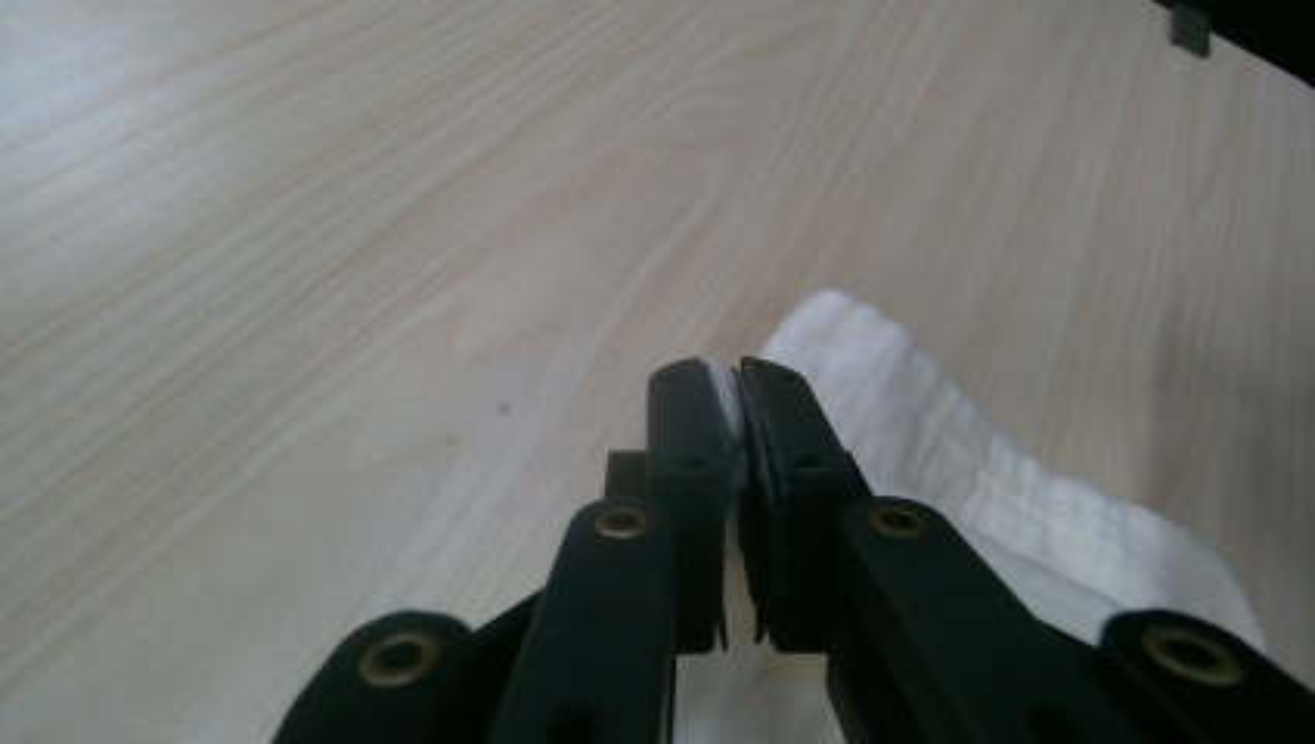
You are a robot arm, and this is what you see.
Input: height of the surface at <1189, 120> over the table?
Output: 0.0 centimetres
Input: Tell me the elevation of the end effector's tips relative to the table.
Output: 5.2 centimetres
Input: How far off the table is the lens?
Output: 14.9 centimetres
